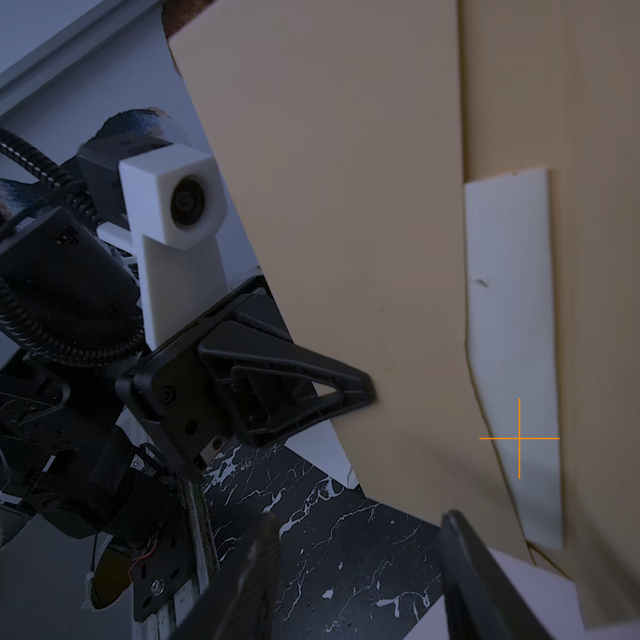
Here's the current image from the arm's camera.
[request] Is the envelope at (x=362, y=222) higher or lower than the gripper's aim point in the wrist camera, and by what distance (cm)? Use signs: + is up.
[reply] 6.4
